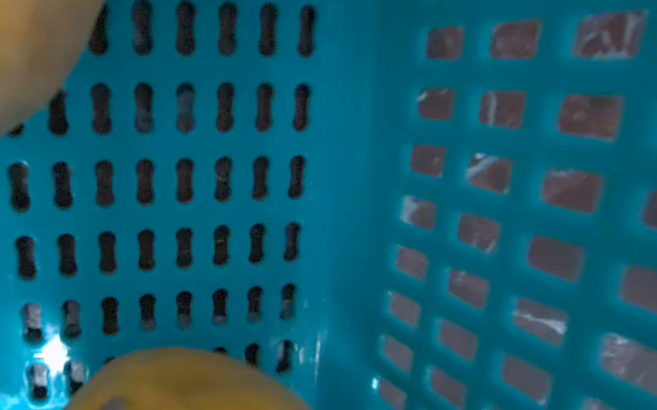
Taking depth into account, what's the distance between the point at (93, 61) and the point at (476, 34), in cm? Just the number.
7.2
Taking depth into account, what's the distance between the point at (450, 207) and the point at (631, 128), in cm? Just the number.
3.2
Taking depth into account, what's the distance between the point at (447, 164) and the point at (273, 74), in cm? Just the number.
3.9
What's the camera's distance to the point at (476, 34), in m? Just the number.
0.098
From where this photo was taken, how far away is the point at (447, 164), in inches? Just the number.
4.1
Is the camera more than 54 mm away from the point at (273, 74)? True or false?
True
